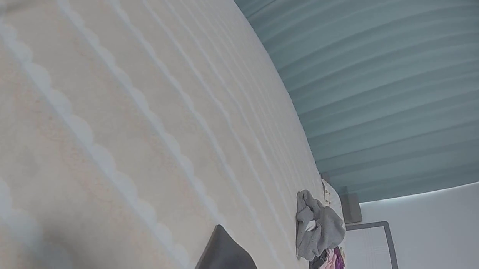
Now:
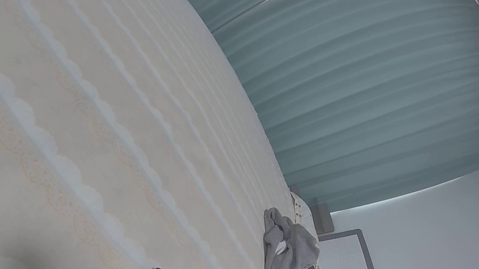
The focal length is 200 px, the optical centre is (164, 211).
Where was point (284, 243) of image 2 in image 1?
[314, 222]
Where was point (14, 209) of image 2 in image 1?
[145, 168]
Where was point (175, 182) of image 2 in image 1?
[233, 160]
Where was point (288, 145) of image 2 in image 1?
[319, 131]
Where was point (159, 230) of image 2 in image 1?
[225, 194]
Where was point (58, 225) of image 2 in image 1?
[170, 182]
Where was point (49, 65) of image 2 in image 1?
[147, 64]
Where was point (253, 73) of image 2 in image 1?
[286, 60]
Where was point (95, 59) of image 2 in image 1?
[173, 59]
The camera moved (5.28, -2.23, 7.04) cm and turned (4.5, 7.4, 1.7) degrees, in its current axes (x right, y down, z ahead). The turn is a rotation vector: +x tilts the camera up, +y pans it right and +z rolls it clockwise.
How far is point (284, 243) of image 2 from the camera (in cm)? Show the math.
In image 1: (314, 222)
Lens distortion: too large to triangulate
Estimated depth ≈ 46.1 cm
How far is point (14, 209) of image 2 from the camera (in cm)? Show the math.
In image 1: (145, 168)
Lens distortion: too large to triangulate
Estimated depth ≈ 10.7 cm
